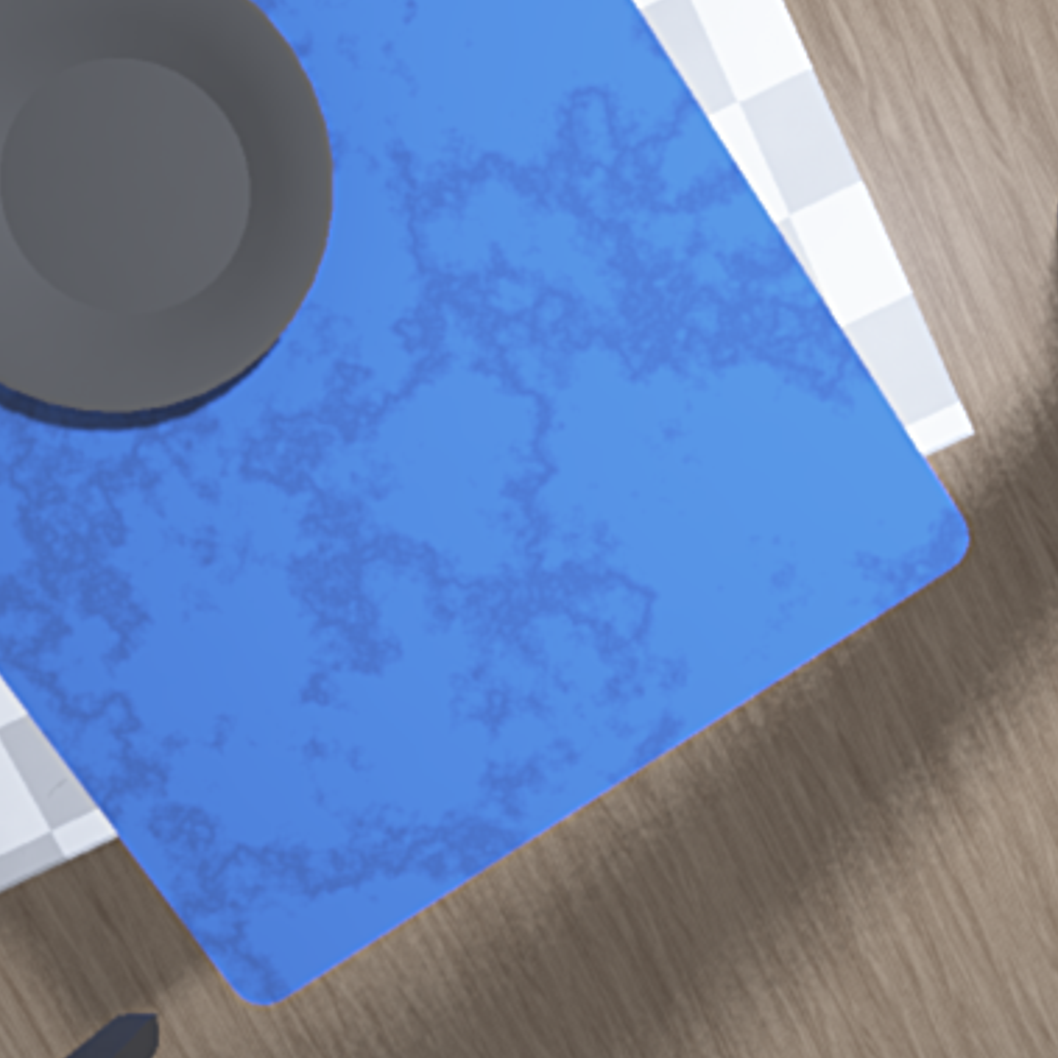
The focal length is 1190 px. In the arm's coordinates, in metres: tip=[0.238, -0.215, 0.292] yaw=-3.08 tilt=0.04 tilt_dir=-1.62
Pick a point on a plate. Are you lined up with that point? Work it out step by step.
Plate: pixel (99, 171)
Going straight down, the gripper lands at: (679, 596)
Offset right in the picture ≈ -0.190 m
Offset up in the picture ≈ 0.137 m
Picture right, in the arm's axes = (cos(yaw), sin(yaw)) = (cos(-3.08), sin(-3.08)) = (-0.998, -0.062)
Picture up, in the arm's axes = (-sin(yaw), cos(yaw)) = (0.062, -0.998)
Move = offset right * picture right + offset up * picture up = -0.190 * (-0.998, -0.062) + 0.137 * (0.062, -0.998) = (0.198, -0.125) m
Target = tip + move = (0.238, -0.215) + (0.198, -0.125) = (0.436, -0.340) m
Length of the move = sqrt(0.198^2 + (-0.125)^2) = 0.234 m
Lined up (within 0.02 m)? 0.234 >= 0.02, so no
